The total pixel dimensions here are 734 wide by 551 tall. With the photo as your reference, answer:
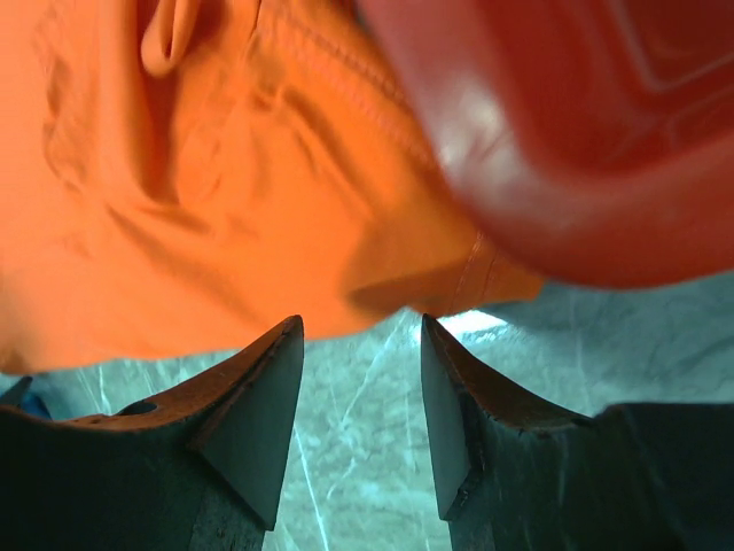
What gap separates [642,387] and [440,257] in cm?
7.1

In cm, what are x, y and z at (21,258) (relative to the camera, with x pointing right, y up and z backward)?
(-31.3, 1.3, -39.3)

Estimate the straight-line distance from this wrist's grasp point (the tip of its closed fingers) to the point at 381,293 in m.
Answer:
0.016

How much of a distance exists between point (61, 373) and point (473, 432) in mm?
513

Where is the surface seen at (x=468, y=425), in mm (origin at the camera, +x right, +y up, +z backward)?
(14, -24, -71)

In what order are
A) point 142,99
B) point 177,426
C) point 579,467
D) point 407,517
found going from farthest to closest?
point 407,517, point 142,99, point 177,426, point 579,467

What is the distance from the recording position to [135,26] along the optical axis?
17.0 cm

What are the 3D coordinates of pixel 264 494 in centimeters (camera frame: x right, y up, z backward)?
(-2.5, -4.9, -10.0)

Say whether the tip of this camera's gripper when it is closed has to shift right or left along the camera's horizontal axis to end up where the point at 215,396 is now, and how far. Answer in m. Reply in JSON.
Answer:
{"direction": "left", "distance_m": 0.024}

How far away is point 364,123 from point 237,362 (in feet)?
0.263

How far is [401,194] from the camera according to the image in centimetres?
13.8

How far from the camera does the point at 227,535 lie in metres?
0.080

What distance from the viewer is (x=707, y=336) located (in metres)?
0.119

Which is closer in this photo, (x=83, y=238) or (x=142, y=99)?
(x=142, y=99)

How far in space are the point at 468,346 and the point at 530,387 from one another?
0.025 metres

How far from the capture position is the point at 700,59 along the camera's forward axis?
0.316 feet

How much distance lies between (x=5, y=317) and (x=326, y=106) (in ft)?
1.644

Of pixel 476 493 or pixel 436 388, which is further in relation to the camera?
pixel 436 388

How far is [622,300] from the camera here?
0.419 ft

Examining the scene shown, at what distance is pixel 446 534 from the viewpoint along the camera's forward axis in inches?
3.64

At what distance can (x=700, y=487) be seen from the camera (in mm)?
30

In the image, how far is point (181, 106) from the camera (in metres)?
0.190

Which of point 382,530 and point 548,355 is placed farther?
point 382,530

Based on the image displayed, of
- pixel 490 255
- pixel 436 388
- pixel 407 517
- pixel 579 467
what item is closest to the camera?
pixel 579 467

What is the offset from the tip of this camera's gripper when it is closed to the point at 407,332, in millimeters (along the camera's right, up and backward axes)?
(18, -5, -28)

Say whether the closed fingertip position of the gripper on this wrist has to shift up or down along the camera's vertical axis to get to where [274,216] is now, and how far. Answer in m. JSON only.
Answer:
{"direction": "up", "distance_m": 0.041}

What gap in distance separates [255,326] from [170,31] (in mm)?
123
